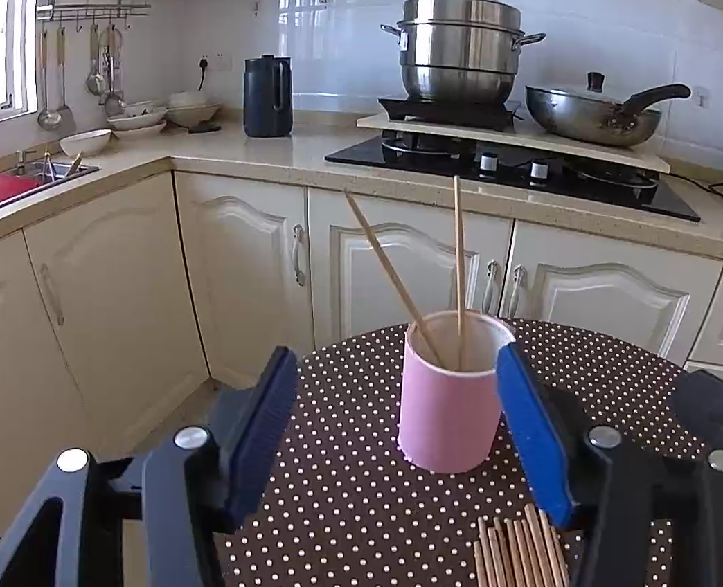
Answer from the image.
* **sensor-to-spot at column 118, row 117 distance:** 1.211 metres
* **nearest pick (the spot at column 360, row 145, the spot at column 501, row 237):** the spot at column 501, row 237
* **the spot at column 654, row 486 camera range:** 0.063 metres
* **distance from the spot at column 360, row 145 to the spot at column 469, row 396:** 0.832 metres
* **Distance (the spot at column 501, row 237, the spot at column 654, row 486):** 0.692 metres
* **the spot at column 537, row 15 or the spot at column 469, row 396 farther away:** the spot at column 537, row 15
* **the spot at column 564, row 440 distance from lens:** 0.077 metres
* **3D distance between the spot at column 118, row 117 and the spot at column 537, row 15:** 1.387 metres
